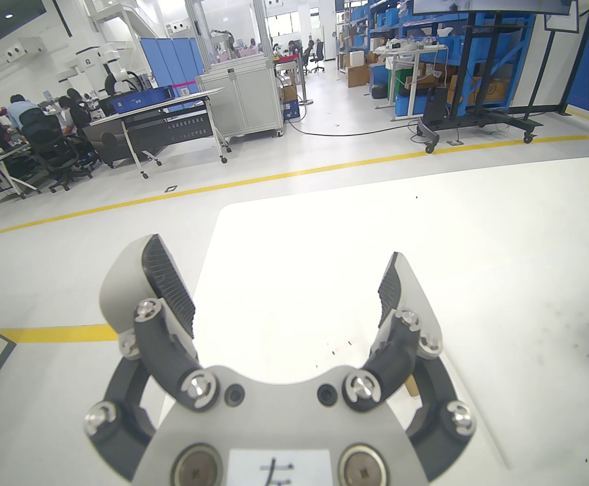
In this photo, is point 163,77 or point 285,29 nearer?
point 163,77

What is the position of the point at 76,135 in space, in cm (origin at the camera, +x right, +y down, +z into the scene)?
(-307.1, -158.4, 299.4)

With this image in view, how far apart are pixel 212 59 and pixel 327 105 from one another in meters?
1.87

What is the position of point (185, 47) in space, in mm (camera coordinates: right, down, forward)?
(-1766, -3446, 3639)

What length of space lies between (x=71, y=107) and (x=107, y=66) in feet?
2.71

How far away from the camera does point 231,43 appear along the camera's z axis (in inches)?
93.54

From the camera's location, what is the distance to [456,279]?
0.975ft

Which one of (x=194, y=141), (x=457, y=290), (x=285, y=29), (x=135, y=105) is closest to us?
(x=457, y=290)

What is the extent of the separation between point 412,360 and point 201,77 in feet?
10.60

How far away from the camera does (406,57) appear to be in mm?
2342

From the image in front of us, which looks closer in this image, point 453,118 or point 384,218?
point 384,218

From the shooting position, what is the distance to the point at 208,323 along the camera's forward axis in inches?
12.24

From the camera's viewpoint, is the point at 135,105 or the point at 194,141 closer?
the point at 135,105

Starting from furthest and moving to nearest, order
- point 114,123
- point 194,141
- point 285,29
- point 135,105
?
1. point 285,29
2. point 194,141
3. point 114,123
4. point 135,105

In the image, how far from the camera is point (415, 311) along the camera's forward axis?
8.9cm

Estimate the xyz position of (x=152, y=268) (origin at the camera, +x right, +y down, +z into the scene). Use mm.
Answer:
(-57, 11, 92)

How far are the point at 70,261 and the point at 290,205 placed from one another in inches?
85.66

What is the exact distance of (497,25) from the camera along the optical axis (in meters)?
1.40

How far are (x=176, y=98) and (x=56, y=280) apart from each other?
195.8cm

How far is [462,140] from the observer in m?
2.03

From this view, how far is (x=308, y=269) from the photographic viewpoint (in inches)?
13.83

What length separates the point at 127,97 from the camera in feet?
7.06

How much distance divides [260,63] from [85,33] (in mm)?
4734
